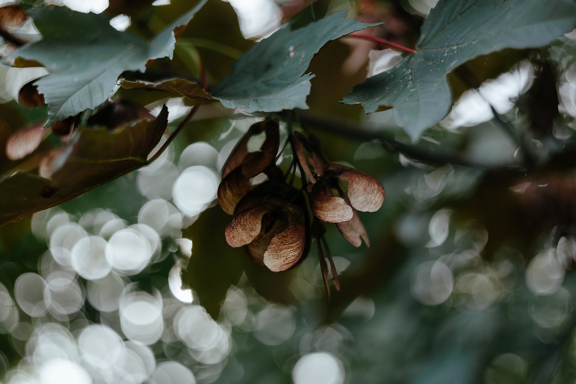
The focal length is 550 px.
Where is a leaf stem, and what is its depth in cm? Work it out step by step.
Position in the image: (382, 41)
Edge pixels: (350, 33), (415, 51)
Apparent size = √((415 - 350)² + (51 - 33)²) = 67 px
True size ≈ 3.3 cm
Distance from the camera = focal length × true size / apparent size = 550 × 3.3 / 67 = 27.1 cm
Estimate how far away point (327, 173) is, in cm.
24.2
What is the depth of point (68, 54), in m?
0.248
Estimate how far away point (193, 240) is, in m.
0.348
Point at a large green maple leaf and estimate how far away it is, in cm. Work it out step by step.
Position in the image: (281, 67)
Edge pixels: (225, 106), (351, 18)
Apparent size = √((351 - 225)² + (106 - 18)²) = 154 px
True size ≈ 6.7 cm
Distance from the camera = focal length × true size / apparent size = 550 × 6.7 / 154 = 23.9 cm
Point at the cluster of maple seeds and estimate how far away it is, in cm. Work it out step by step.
Position in the image: (292, 205)
Edge pixels: (221, 182), (378, 209)
Apparent size = √((378 - 221)² + (209 - 182)²) = 159 px
True size ≈ 7.0 cm
Distance from the camera = focal length × true size / apparent size = 550 × 7.0 / 159 = 24.2 cm
